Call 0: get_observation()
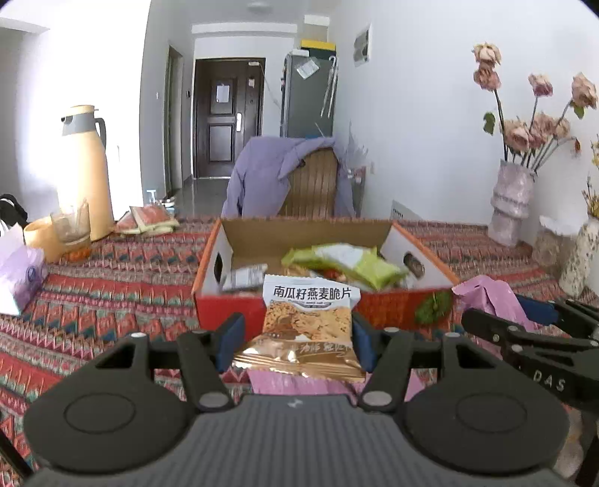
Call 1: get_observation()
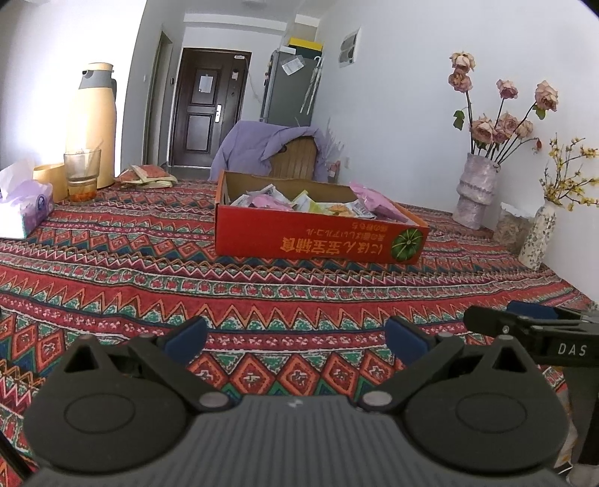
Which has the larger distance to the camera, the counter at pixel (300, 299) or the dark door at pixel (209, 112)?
the dark door
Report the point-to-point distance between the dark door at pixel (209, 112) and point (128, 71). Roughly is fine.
238 centimeters
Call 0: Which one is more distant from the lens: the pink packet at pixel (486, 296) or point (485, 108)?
point (485, 108)
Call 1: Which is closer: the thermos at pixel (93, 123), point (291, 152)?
the thermos at pixel (93, 123)
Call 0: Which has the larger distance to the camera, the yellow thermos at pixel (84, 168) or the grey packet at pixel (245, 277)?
the yellow thermos
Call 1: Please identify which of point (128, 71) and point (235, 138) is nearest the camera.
point (235, 138)
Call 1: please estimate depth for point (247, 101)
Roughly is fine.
426 centimeters
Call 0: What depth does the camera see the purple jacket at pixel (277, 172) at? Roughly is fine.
120 centimeters
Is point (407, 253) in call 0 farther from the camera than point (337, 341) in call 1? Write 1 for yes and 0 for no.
1
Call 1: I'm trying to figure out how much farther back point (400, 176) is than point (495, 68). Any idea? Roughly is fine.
71 centimeters
